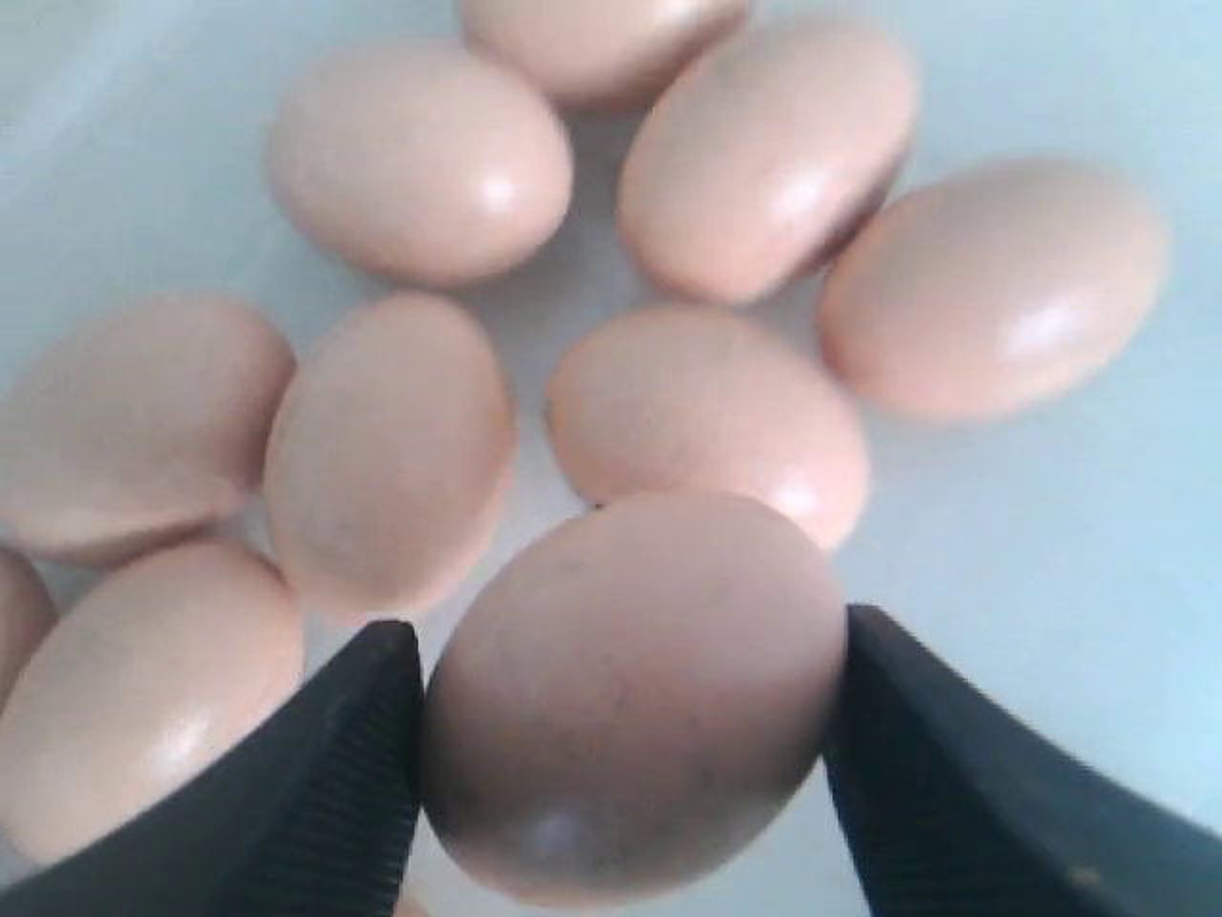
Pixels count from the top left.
To carry something from the neighbour egg at (417,161) over to the brown egg at (631,698), which direction in the camera image does the arm travel, right or left? right
Does moving the neighbour egg at (417,161) a short way to the right in the image take it farther from the brown egg at (631,698)? no
Cropping in from just one edge, from which edge, top or bottom, would the neighbour egg at (417,161) survive longer than the brown egg at (631,698)? bottom
